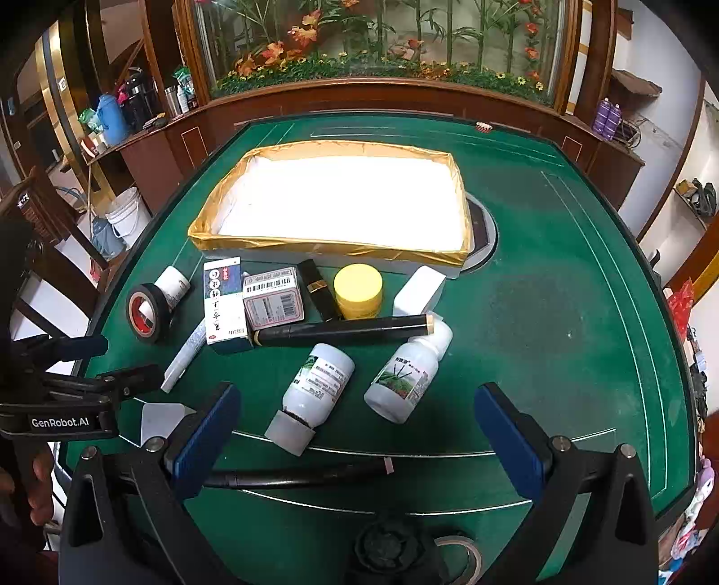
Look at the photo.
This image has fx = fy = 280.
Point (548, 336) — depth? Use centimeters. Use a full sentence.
Along the camera's viewing axis, point (548, 336) is 21.7cm out.

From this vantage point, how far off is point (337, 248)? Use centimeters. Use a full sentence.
Looking through the camera, point (337, 248) is about 23.5cm away.

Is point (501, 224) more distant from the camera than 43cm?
no

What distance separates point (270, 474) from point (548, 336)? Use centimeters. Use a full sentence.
A string stretched from point (270, 474) to point (548, 336) would measure 26.5cm.

